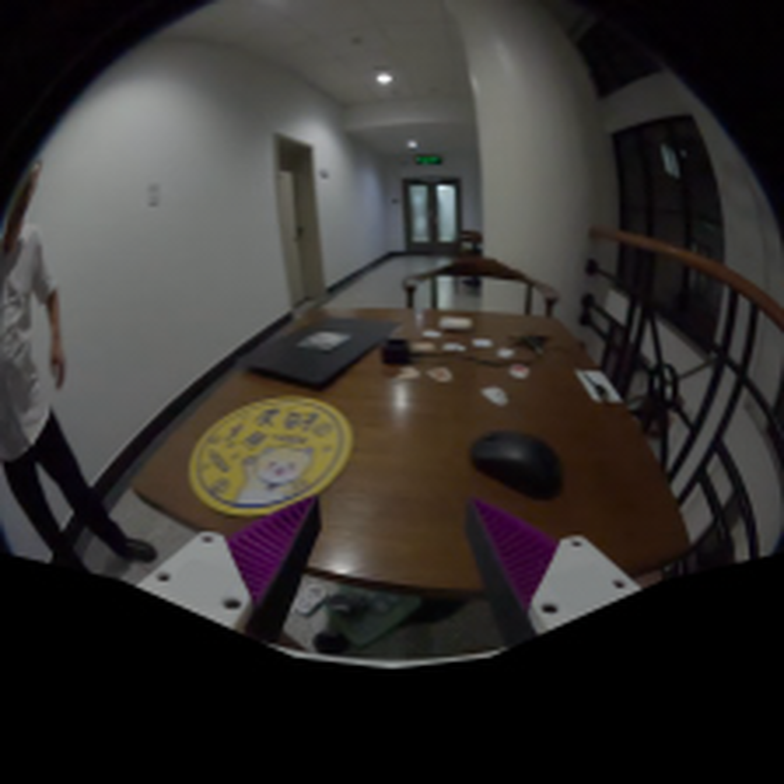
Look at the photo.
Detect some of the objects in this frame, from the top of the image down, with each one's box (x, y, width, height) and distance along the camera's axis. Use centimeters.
wooden chair: [402, 256, 158, 59]; 135.1 cm
small white box: [438, 315, 34, 17]; 67.4 cm
black laptop: [242, 318, 157, 70]; 58.3 cm
small black box: [382, 340, 31, 24]; 53.6 cm
white card: [483, 388, 25, 18]; 44.1 cm
yellow round mouse pad: [189, 399, 165, 115]; 35.0 cm
black computer mouse: [472, 430, 92, 70]; 28.0 cm

